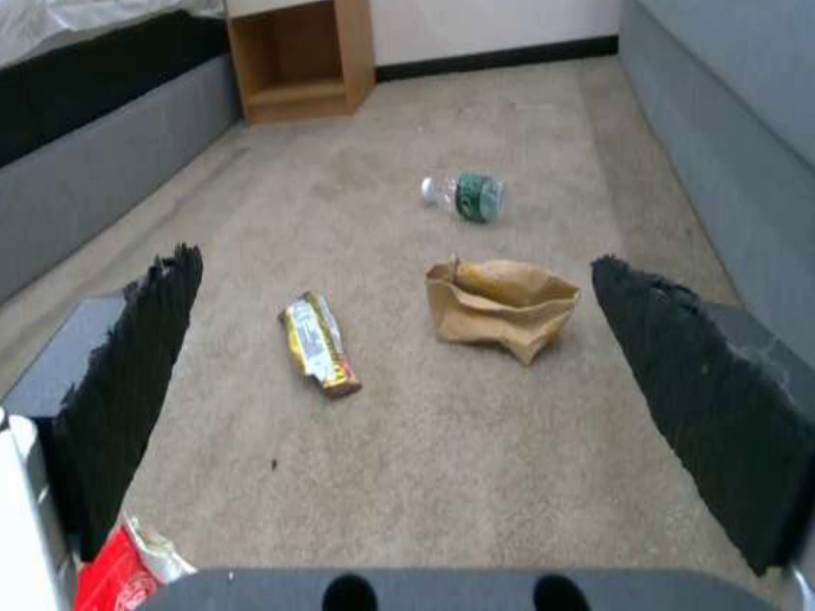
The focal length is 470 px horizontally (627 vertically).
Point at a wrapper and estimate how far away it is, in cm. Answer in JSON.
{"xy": [319, 343], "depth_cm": 63.4}
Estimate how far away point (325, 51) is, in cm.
178.4
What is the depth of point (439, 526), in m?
0.446
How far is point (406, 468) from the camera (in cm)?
50.0
